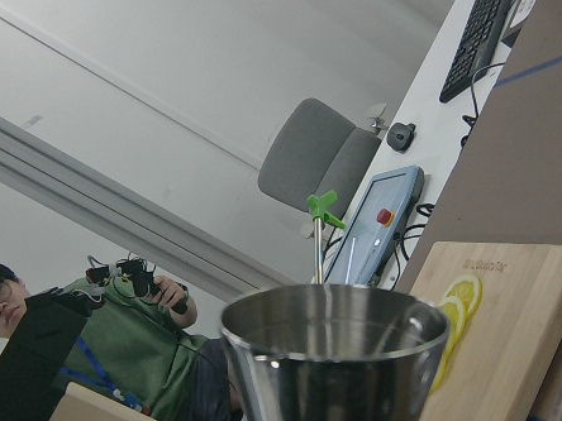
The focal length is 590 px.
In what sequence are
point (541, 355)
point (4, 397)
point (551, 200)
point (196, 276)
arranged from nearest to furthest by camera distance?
point (541, 355)
point (551, 200)
point (196, 276)
point (4, 397)

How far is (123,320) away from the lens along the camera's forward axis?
166.1 centimetres

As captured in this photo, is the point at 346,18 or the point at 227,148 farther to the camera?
the point at 346,18

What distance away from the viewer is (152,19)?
263.3 cm

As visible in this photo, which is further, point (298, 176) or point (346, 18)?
point (346, 18)

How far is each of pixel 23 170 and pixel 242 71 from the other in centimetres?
216.8

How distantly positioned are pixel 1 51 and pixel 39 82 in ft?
0.643

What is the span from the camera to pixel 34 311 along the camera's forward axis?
3.981 feet

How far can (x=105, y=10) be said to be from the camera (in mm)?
2583

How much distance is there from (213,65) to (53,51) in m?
0.682

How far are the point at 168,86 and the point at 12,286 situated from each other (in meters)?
1.245

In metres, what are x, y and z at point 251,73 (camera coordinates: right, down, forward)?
(-0.138, -0.634, 2.732)

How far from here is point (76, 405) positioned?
123.0cm

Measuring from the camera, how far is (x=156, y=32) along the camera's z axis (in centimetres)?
263.2

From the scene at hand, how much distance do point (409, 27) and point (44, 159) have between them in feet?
7.360

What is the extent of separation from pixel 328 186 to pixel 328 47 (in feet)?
2.730

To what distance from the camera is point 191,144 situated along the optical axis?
263.8 centimetres

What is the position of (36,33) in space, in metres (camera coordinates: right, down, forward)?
(-1.036, -0.750, 2.495)

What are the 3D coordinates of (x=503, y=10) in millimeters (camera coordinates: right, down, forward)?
(444, -400, 1175)

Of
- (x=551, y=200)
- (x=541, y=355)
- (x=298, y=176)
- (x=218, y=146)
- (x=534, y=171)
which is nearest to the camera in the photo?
(x=541, y=355)

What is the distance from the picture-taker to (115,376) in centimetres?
163.6

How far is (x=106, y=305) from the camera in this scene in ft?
5.466

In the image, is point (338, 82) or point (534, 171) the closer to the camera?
point (534, 171)
